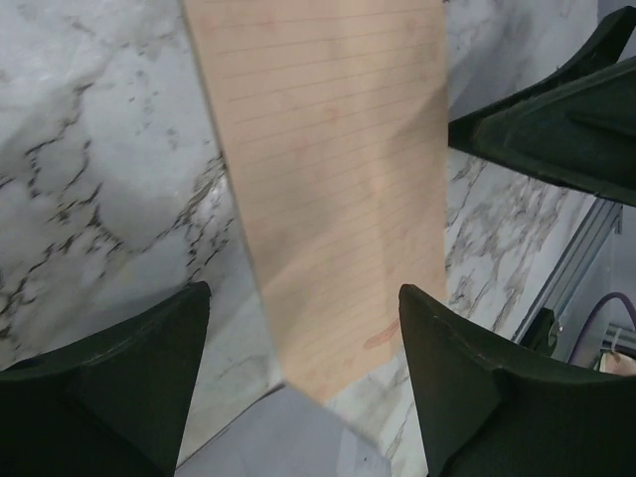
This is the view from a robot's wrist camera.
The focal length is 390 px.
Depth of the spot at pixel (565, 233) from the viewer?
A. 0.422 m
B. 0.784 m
A.
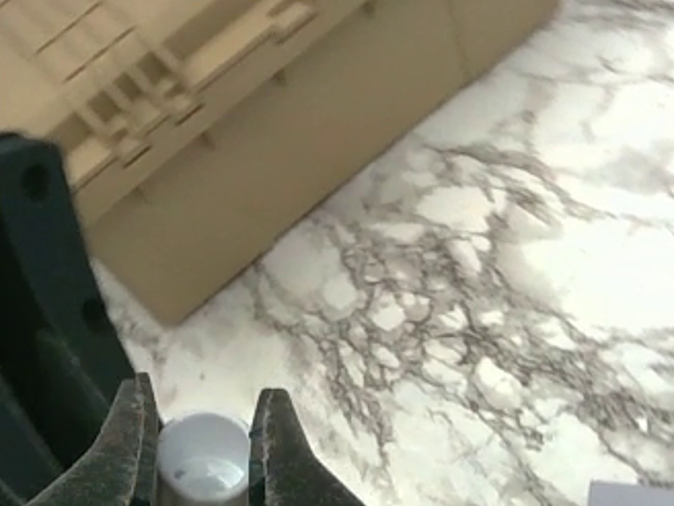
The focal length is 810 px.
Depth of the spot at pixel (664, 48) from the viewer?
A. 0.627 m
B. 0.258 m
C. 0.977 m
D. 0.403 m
A.
